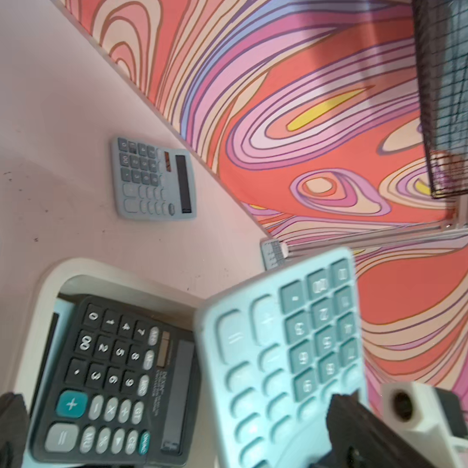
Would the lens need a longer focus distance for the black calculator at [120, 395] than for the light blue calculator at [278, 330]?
yes

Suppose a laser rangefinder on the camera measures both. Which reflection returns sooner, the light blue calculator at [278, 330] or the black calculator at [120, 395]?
the light blue calculator

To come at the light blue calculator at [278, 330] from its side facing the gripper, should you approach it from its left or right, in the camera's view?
left

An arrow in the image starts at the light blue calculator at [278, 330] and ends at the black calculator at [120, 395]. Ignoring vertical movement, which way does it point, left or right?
left

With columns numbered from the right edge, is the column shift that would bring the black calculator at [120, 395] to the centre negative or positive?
negative

